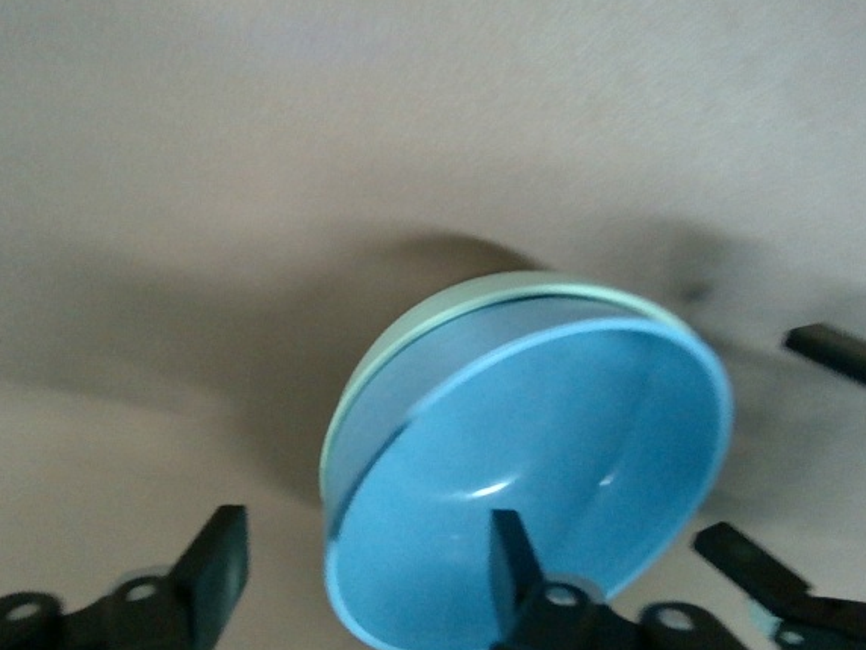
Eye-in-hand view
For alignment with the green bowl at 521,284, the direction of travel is right.
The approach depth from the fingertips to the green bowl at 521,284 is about 1.3 centimeters.
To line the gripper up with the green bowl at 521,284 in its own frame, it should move 4.4 centimeters right and 7.5 centimeters up.
